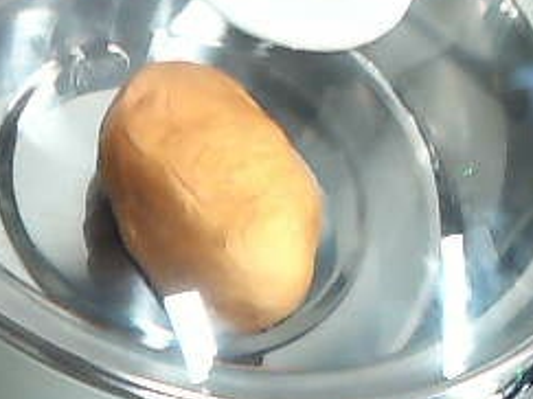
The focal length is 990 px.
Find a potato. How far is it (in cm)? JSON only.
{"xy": [209, 185], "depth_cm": 29.4}
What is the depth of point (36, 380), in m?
0.22
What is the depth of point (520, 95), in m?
0.34
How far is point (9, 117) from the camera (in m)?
0.35
